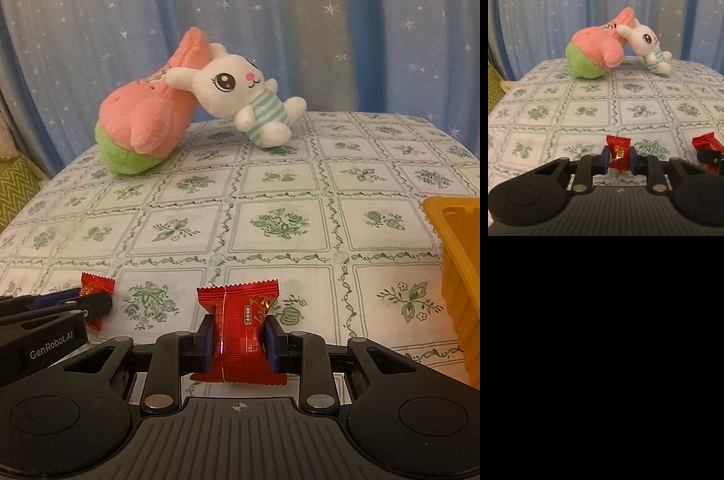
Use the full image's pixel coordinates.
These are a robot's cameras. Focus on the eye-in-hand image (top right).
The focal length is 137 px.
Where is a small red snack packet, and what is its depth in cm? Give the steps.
Location: (619, 152)
Edges: (617, 169), (618, 136)
Apparent size = √((618 − 617)² + (169 − 136)²) = 33 px
Actual size ≈ 3.7 cm
Depth = focal length × actual size / apparent size = 137 × 3.7 / 33 = 15.4 cm
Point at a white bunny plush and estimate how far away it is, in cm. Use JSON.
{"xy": [647, 46], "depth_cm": 31.8}
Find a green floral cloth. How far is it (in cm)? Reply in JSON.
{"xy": [633, 91], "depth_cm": 29.8}
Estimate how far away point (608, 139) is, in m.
0.155
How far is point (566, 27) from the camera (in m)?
0.579
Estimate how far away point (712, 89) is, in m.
0.346
